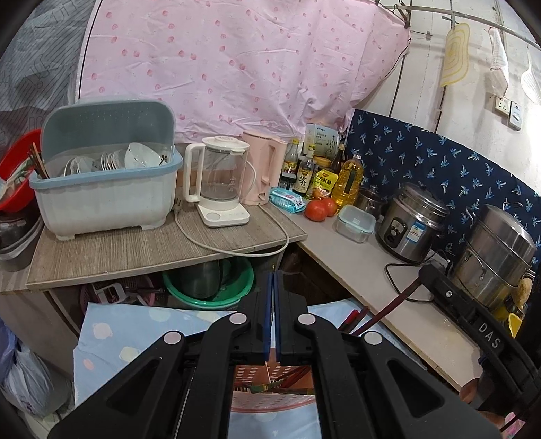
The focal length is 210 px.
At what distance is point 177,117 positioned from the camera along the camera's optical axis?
59.6 centimetres

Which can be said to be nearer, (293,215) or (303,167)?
(293,215)

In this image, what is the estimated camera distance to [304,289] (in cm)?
85.4

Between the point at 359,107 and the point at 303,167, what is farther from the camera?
the point at 359,107

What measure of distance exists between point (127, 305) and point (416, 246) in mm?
896

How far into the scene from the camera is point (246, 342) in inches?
2.69

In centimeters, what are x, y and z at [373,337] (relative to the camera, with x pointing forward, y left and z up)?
(6.2, -3.7, -4.3)

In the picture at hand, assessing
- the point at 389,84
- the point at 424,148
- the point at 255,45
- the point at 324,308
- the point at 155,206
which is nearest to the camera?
the point at 155,206

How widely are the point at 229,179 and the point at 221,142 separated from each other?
105 mm

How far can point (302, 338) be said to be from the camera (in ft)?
0.233

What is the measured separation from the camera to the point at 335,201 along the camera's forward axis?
901 millimetres

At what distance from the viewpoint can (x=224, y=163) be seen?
1.785 ft

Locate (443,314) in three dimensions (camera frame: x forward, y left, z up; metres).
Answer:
(0.465, -0.558, -0.306)

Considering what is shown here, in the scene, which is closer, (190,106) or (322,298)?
(190,106)

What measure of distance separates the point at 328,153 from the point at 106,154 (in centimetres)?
103.7

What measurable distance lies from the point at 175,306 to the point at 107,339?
0.358 metres

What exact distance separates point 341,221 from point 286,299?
27.16 inches

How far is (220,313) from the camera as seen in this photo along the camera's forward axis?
1.367ft

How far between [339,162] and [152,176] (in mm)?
882

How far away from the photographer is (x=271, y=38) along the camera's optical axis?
0.589 meters

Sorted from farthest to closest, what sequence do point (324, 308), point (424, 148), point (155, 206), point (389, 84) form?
point (389, 84), point (424, 148), point (324, 308), point (155, 206)

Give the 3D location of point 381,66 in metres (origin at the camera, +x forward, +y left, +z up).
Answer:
(0.817, -0.596, 0.834)

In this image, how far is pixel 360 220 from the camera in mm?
762
